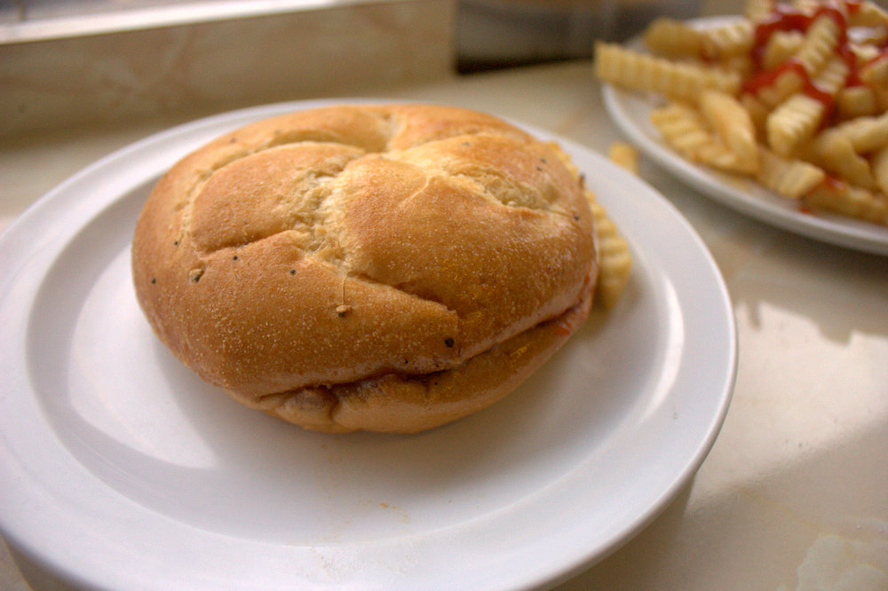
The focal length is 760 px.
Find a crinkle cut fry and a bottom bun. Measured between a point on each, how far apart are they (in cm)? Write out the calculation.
Crinkle cut fry: pixel (659, 73), depth ≈ 30.3 cm
Bottom bun: pixel (425, 388), depth ≈ 17.6 cm
Gap in the image plane ≈ 14.2 cm
Depth gap = 30.3 - 17.6 = 12.7 cm
Total distance = √(gap in the image plane² + depth gap²) = √(14.2² + 12.7²) = 19.1 cm
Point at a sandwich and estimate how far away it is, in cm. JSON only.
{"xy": [369, 263], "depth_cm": 17.5}
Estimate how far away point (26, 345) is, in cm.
19.1
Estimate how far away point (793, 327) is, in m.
0.241
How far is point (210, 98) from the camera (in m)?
0.331
